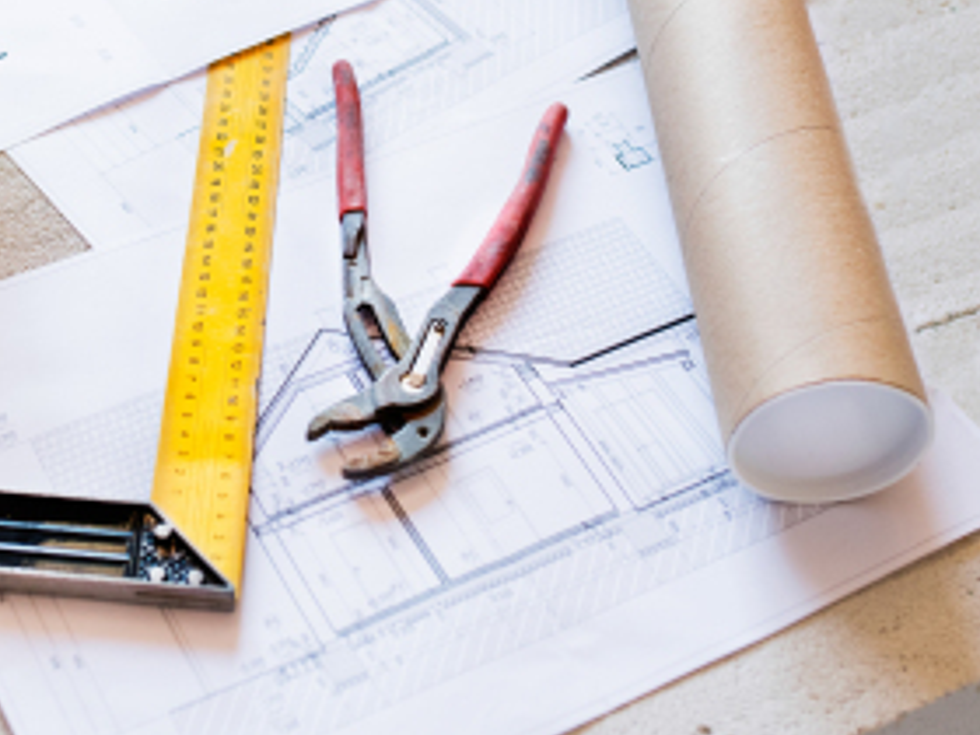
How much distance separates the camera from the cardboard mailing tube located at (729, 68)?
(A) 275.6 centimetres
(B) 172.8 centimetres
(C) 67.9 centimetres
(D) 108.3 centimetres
D
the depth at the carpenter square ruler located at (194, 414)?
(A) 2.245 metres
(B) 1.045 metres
B
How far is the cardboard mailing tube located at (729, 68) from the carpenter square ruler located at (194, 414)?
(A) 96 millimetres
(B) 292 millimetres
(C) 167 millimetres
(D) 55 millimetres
B
